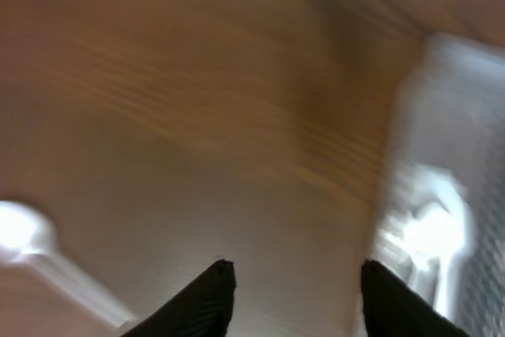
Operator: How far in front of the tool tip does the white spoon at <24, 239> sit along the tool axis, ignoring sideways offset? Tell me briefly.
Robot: Roughly 15.2 cm ahead of the tips.
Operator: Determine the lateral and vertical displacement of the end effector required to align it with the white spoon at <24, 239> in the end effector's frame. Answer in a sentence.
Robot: It's 25.2 cm to the left and 11.1 cm down in the gripper's frame.
